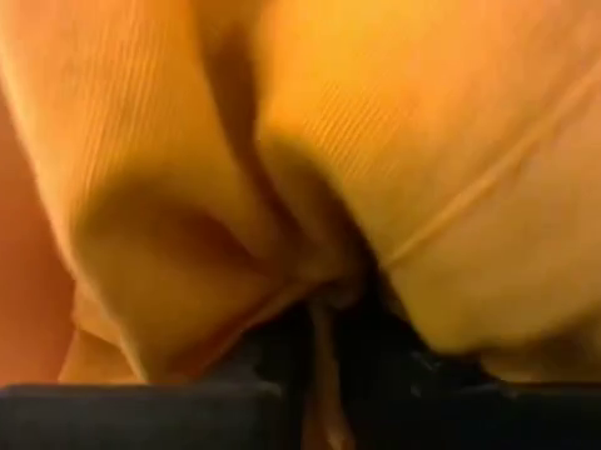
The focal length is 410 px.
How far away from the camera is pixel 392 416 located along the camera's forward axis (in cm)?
6.1

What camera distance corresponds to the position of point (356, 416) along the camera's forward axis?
0.08 m

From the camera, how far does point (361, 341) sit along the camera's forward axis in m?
0.07

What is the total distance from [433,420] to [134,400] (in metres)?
0.03

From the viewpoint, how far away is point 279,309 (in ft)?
0.27

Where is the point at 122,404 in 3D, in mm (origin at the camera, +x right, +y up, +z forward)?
(-15, -15, 34)

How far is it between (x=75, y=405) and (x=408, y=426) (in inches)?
1.65

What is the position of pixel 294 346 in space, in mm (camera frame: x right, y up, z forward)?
(-1, -22, 72)

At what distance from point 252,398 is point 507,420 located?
0.074 ft

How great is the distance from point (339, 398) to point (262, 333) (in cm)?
2.6

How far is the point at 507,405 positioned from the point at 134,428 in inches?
1.29

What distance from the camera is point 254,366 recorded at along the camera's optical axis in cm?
6.2

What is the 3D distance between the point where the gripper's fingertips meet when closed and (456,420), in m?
0.07

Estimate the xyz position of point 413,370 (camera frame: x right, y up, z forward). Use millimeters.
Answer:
(17, -22, 62)

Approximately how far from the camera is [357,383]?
0.08m

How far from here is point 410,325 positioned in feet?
0.26

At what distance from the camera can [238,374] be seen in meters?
0.06

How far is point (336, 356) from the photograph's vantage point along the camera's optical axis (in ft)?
0.29

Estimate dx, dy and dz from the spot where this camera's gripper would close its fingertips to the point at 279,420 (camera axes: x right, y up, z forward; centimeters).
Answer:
(-0.7, 0.3, -7.3)
